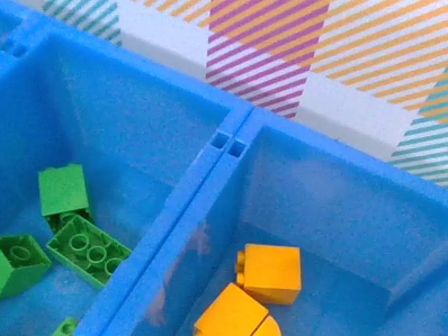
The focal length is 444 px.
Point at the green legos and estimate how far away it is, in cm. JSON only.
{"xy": [12, 266], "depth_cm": 29.8}
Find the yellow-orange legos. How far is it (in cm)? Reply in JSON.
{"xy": [253, 333], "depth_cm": 28.5}
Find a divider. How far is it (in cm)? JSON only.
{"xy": [226, 144], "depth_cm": 25.2}
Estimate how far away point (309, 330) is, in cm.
31.5
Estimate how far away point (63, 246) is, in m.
0.316
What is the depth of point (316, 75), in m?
0.344
